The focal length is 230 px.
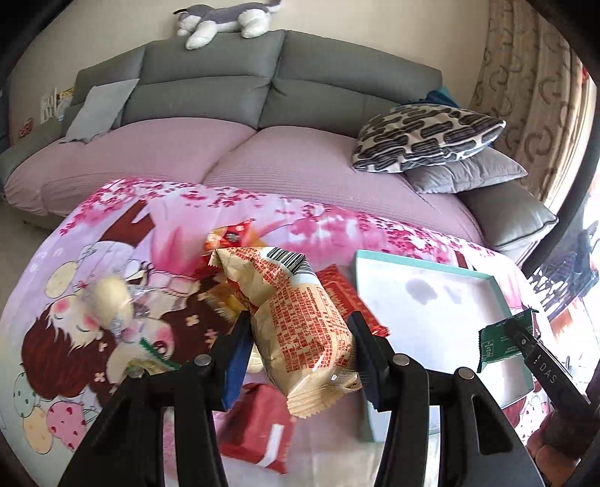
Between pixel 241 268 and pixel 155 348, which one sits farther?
pixel 155 348

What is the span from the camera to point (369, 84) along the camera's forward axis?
0.731 m

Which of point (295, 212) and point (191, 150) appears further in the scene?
point (191, 150)

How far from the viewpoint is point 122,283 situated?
0.184 metres

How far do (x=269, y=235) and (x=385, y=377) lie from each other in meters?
0.272

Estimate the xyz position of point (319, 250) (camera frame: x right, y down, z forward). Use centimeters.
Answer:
(2.9, -1.1, 32.0)

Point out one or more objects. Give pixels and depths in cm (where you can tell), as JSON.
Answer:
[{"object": "grey sofa", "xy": [263, 94], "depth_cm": 77.6}, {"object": "pink cartoon cloth", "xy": [94, 262]}, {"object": "green packet", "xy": [503, 337]}, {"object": "red packet", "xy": [259, 431], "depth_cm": 13.3}]

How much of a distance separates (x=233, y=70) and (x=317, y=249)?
0.950 meters

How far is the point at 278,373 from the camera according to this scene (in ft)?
0.272

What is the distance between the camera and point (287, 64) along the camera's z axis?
2.433 ft

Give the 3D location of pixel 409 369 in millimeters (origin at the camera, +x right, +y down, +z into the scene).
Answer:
(40, 40, 69)

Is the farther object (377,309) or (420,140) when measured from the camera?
(420,140)

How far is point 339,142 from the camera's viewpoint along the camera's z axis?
66.6 cm

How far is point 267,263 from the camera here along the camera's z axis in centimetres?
11.8

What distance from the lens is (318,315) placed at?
0.093 m

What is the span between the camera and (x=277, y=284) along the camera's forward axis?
0.358 ft

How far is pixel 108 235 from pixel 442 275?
514 mm

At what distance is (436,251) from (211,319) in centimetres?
37.7
